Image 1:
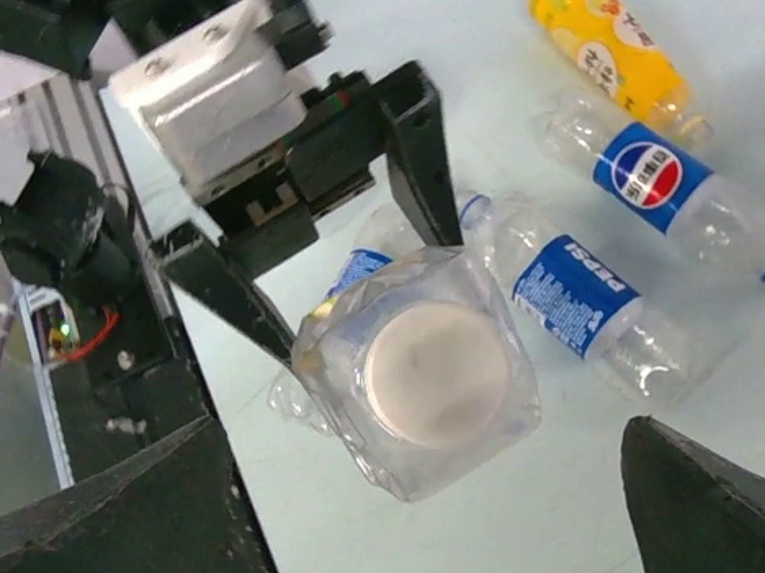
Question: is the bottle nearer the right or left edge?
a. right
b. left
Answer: a

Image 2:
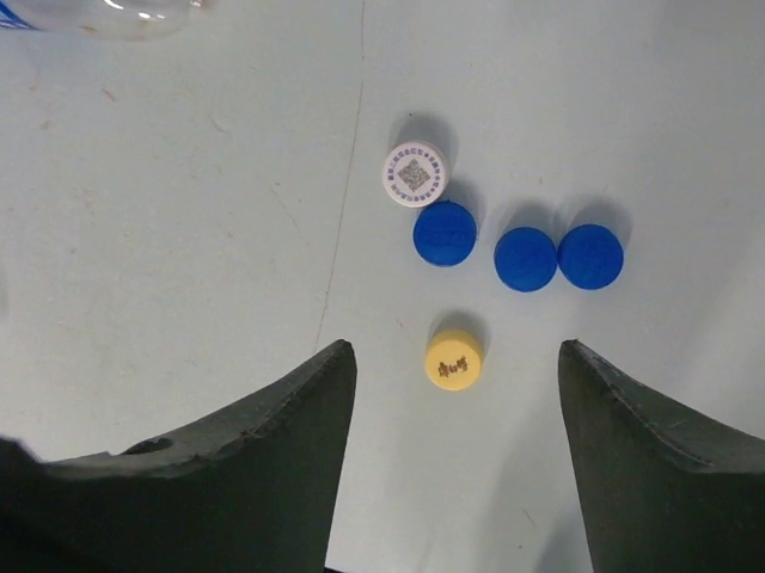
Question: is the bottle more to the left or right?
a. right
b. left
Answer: b

